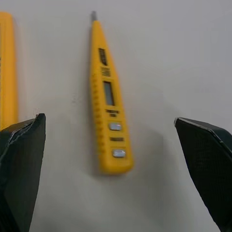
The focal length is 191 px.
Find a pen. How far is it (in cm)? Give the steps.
Location: (108, 106)
Opposite edges: (90, 99), (121, 95)
Size in pixels = sqrt((121 - 90)**2 + (99 - 95)**2) = 31 px
Actual size ~ 1.9 cm
Distance = focal length * actual size / size in pixels = 191 * 1.9 / 31 = 11.7 cm
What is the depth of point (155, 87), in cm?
12.6
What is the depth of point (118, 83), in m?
0.12
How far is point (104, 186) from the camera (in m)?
0.10
